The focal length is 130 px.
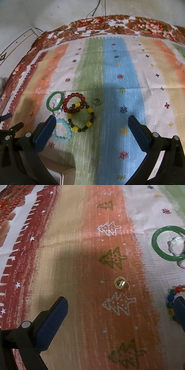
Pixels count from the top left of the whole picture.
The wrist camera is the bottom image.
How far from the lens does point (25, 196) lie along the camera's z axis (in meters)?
0.358

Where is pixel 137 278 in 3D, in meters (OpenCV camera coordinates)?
(0.063, 0.002, 0.176)

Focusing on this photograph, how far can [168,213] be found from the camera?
0.220 metres

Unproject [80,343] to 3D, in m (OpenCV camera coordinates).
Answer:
(-0.019, 0.084, 0.151)

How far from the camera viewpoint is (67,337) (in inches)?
6.22

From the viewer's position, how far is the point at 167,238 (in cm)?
19.6

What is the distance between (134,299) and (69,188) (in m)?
0.356

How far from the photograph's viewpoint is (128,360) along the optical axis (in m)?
0.129

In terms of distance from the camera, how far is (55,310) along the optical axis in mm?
94

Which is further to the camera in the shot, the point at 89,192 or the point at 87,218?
the point at 89,192

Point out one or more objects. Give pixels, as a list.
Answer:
- green bangle (171,246)
- small gold ring (120,282)

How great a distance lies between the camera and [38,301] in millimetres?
189

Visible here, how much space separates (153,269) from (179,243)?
0.077 meters

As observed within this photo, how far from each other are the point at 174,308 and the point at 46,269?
0.636ft

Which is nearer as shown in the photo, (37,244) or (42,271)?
(42,271)

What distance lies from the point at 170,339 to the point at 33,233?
12.44 inches

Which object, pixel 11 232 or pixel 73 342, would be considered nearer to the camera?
pixel 73 342

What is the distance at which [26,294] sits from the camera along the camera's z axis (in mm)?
197
